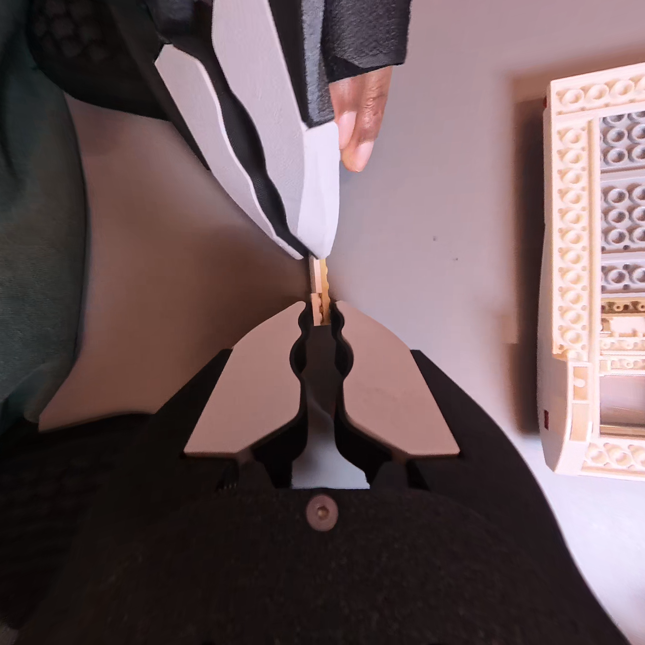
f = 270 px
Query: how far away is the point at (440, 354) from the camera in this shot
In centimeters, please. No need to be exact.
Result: ~14cm
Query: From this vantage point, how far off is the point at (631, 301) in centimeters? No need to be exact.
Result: ~11cm
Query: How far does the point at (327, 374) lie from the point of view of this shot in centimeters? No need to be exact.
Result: ~15cm
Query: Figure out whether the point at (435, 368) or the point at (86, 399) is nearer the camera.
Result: The point at (435, 368)
